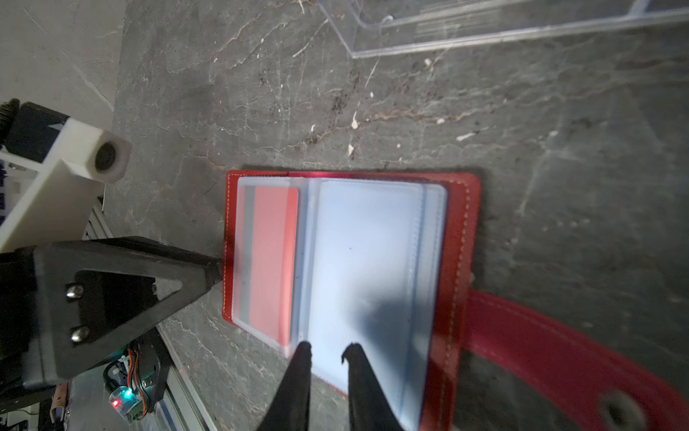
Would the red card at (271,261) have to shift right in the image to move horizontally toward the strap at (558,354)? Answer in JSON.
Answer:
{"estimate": "yes"}
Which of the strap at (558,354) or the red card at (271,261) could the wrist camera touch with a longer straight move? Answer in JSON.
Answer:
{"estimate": "the red card"}
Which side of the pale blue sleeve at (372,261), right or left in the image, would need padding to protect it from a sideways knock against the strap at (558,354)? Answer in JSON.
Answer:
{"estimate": "right"}
